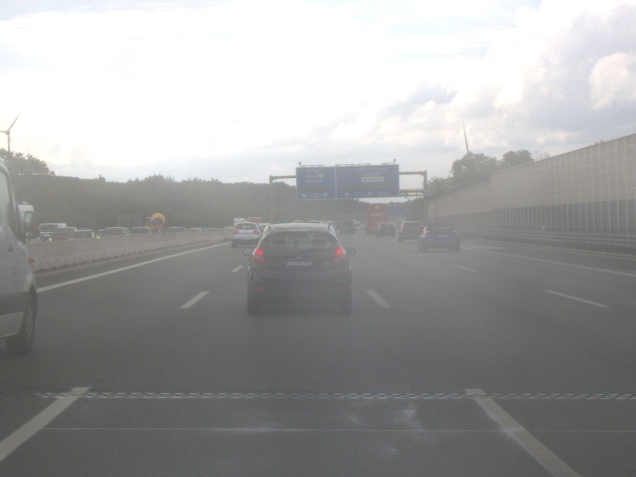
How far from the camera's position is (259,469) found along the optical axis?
8.67 m

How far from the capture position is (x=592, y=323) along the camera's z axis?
20.3 metres

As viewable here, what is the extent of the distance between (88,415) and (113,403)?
0.74 metres

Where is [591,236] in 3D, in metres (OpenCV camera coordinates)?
(14.16, -0.08, 74.19)

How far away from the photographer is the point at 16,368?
14.6 metres

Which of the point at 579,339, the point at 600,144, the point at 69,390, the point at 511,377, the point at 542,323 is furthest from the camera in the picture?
the point at 600,144

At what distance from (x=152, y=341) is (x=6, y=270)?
3.90m

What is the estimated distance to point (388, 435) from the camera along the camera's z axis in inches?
390

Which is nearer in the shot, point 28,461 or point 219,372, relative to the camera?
point 28,461

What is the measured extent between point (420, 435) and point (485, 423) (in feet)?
2.73

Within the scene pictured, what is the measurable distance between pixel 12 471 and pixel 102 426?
1816 millimetres

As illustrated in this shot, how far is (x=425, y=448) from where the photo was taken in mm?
9479

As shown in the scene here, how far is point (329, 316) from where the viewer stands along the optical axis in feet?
69.2

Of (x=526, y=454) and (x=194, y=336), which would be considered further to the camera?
(x=194, y=336)

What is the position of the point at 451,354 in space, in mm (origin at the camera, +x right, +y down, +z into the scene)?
(1486, 1279, 15908)

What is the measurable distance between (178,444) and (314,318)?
1176 centimetres

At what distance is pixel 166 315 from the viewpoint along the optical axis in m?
22.4

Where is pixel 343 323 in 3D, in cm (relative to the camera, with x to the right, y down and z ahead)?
(37, 120, 2048)

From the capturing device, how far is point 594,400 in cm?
1201

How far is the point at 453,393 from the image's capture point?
41.0 feet

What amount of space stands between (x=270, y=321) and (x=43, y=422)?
10262 mm

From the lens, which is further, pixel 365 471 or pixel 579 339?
pixel 579 339

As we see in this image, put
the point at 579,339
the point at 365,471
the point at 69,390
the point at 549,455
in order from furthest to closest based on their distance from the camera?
the point at 579,339 > the point at 69,390 > the point at 549,455 > the point at 365,471
